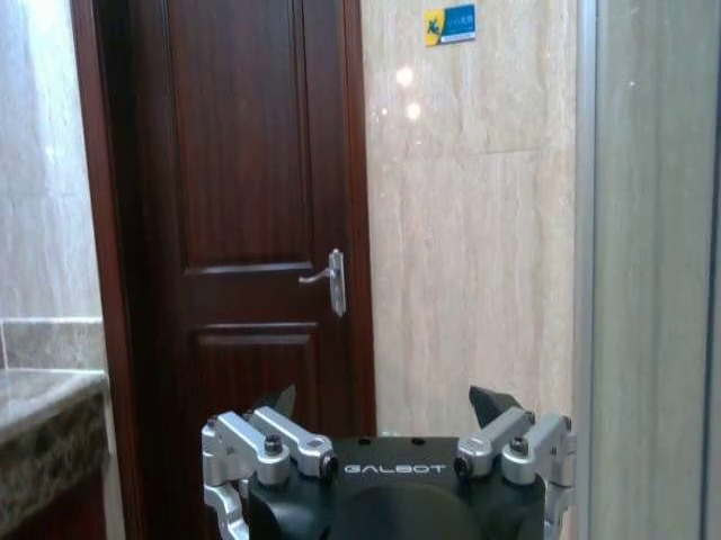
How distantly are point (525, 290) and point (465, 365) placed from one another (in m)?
0.203

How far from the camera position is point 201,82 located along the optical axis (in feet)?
3.594

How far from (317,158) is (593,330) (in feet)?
2.573

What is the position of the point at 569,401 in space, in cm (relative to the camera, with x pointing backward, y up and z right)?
(-90.2, -23.6, 50.6)

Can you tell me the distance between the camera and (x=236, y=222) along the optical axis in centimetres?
111.7

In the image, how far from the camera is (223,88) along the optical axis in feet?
3.562

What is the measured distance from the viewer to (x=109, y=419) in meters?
1.115

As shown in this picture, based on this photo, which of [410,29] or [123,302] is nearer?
[410,29]

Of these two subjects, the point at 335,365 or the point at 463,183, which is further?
the point at 335,365

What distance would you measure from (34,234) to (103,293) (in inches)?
11.05

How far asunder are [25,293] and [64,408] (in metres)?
0.386

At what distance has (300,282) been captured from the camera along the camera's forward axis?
43.24 inches

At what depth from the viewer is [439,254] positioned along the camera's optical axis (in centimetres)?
92.6

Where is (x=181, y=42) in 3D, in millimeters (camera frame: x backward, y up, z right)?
(-1093, 526, -554)

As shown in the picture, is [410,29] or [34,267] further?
[34,267]

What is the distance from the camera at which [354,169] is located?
3.054 ft

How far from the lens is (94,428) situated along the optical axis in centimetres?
108.0

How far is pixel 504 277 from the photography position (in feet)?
2.972

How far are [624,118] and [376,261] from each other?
0.604 metres

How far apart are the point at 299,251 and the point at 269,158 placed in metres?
0.225

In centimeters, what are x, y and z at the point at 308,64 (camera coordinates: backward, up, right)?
(-103.5, 44.9, -16.4)
